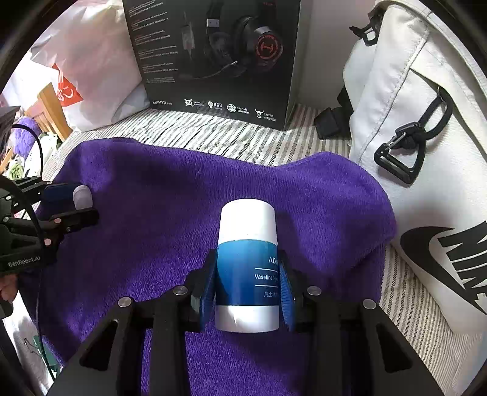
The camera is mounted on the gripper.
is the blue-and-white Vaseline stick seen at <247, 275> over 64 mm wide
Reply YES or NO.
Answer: NO
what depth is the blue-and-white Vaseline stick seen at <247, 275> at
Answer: Roughly 88 mm from the viewpoint.
